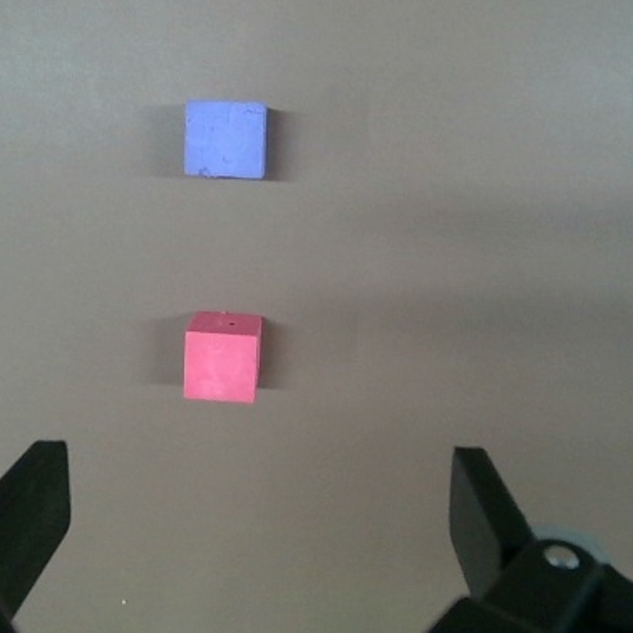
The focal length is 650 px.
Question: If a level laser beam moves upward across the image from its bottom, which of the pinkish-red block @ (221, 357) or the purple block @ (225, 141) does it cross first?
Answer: the pinkish-red block

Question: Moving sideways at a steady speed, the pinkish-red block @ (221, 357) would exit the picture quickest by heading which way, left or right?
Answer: left

